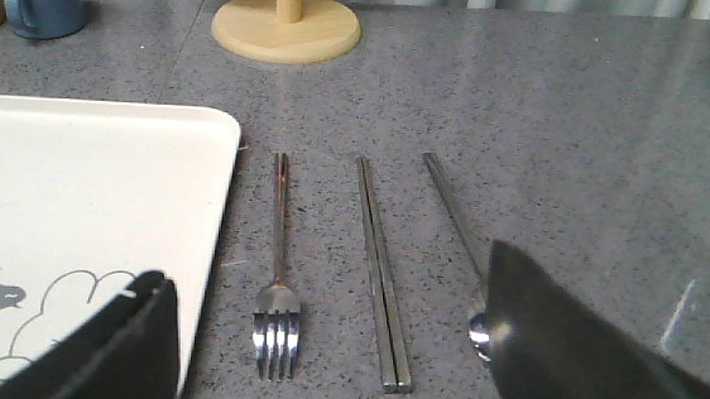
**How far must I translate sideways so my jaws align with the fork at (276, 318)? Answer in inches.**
1.2 inches left.

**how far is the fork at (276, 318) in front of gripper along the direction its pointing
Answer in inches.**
About 6.9 inches.

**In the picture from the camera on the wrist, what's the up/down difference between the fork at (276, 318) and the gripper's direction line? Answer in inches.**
5.2 inches down.

